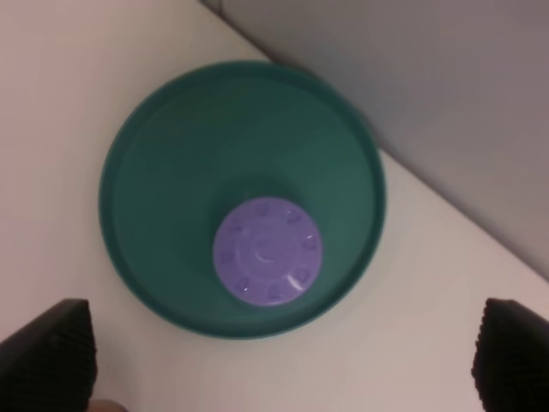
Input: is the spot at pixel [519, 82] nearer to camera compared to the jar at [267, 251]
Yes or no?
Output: yes
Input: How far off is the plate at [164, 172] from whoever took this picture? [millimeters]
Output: around 421 millimeters
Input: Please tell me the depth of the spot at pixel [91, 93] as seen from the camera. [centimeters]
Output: around 44.3 centimeters
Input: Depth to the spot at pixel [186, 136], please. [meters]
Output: around 0.428 meters
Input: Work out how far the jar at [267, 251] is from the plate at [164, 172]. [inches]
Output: around 4.3 inches
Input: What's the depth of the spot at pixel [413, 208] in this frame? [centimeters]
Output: around 42.5 centimeters
